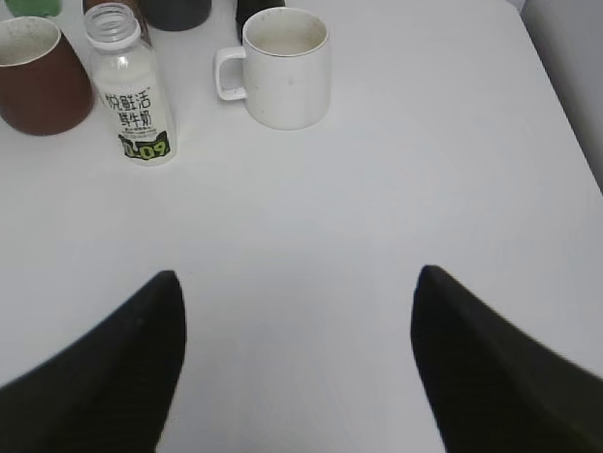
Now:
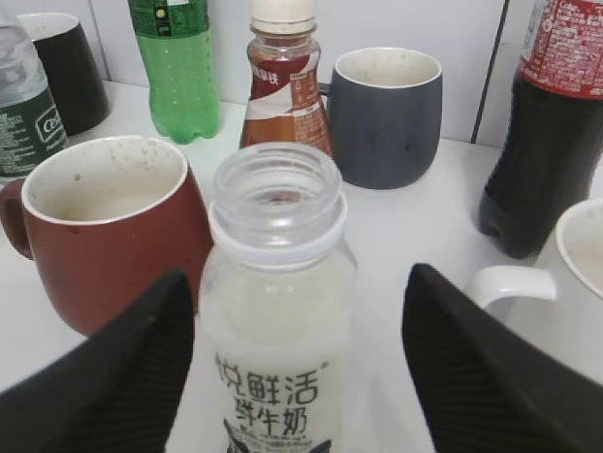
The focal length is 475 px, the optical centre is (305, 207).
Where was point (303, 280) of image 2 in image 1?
[130, 55]
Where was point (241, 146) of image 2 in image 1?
[85, 11]
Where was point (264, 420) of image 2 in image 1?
[133, 120]
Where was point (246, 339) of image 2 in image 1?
[115, 82]
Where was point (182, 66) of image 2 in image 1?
out of view
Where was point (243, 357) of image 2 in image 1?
[116, 91]
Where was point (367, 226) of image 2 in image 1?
[177, 53]
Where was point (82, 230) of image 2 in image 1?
[18, 68]
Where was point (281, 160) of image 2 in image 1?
[108, 10]
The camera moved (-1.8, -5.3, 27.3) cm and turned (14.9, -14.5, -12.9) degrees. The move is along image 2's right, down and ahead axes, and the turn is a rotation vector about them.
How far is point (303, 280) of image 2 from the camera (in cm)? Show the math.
In image 1: (130, 55)
Lens distortion: small
Corrected for the turn = (130, 55) rotated by (-14.9, 14.5, 12.9) degrees = (283, 169)
Parallax in y = 169 - 280 = -111 px
Pixels from centre = 169 - 207 = -38 px
Depth = (focal length * move down - pixels from centre * move ahead) / parallax = (475 * (-5.3) - (-38) * 27.3) / (-111) = (-2517.5 - (-1037.4)) / (-111) = -1480.1 / (-111) = 13.3 cm
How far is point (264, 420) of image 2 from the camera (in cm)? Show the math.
In image 1: (133, 120)
Lens distortion: small
Corrected for the turn = (133, 120) rotated by (-14.9, 14.5, 12.9) degrees = (270, 225)
Parallax in y = 225 - 420 = -195 px
Pixels from centre = 225 - 207 = 18 px
Depth = (focal length * move down - pixels from centre * move ahead) / parallax = (475 * (-5.3) - 18 * 27.3) / (-195) = (-2517.5 - 491.4) / (-195) = -3008.9 / (-195) = 15.4 cm
